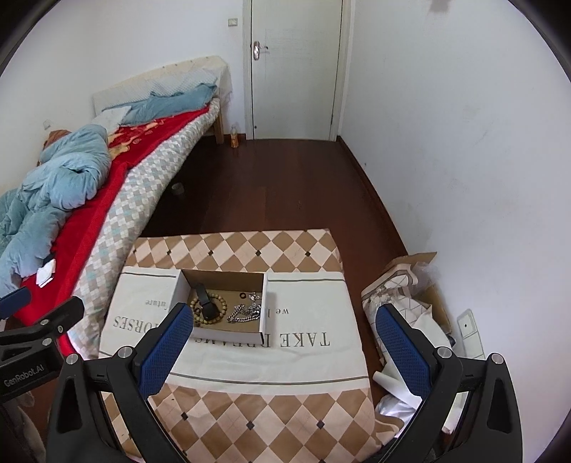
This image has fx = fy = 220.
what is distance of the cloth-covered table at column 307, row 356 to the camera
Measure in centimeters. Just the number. 36.6
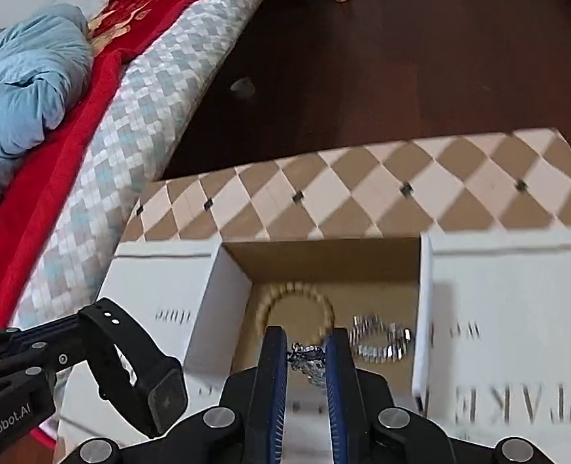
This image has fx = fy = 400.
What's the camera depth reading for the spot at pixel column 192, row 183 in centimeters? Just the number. 52.9
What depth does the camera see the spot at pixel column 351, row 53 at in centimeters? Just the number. 140.6
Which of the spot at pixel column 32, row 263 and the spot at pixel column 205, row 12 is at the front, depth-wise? spot at pixel column 32, row 263
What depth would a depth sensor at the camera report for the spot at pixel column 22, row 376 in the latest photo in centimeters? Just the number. 11.9
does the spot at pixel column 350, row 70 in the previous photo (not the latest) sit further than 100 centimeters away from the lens Yes
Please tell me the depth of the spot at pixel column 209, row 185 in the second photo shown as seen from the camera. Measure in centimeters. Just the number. 50.9
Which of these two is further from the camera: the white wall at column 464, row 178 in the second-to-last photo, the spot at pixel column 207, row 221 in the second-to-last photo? spot at pixel column 207, row 221 in the second-to-last photo
